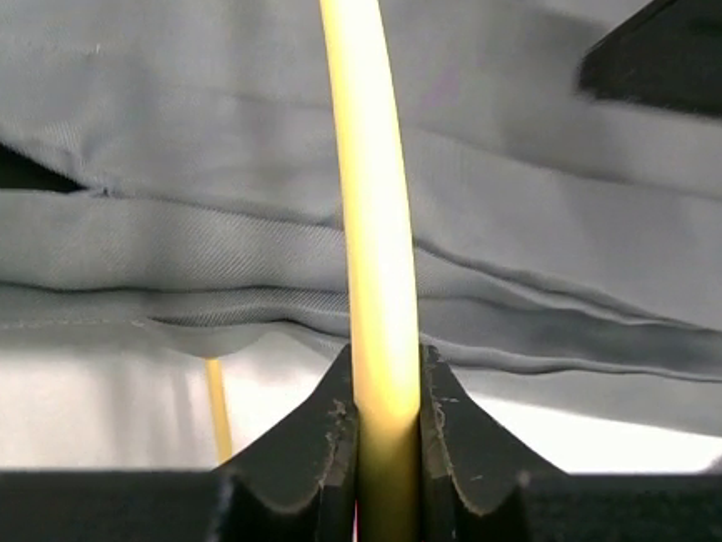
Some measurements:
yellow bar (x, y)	x=377, y=214
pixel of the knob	No knob in view.
